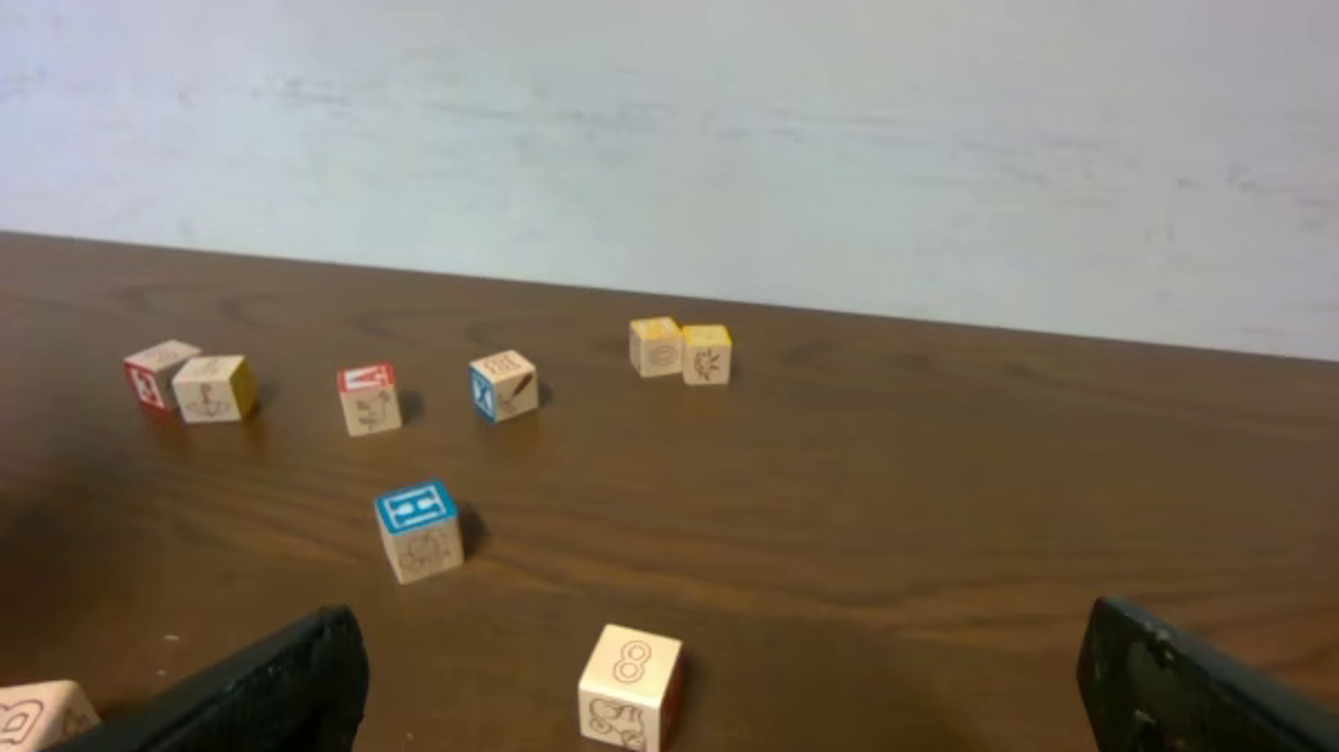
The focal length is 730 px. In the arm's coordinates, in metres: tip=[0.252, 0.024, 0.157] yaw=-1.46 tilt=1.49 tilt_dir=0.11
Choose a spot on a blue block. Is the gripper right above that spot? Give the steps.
Blue block: at (418, 505)
Where the gripper would land: below the image
Error right in the image ≈ -0.128 m
Error up in the image ≈ 0.194 m
Image right, in the arm's axes = (cos(yaw), sin(yaw)) = (cos(-1.46), sin(-1.46)) = (0.111, -0.994)
Image up, in the arm's axes = (-sin(yaw), cos(yaw)) = (0.994, 0.111)
Move = error right × image right + error up × image up = -0.128 × (0.111, -0.994) + 0.194 × (0.994, 0.111) = (0.179, 0.149) m
Target = tip + move = (0.252, 0.024) + (0.179, 0.149) = (0.431, 0.173) m
Distance to move = √(0.179² + 0.149²) = 0.233 m
Lined up (within 0.02 m)? 0.233 ≥ 0.02, so no
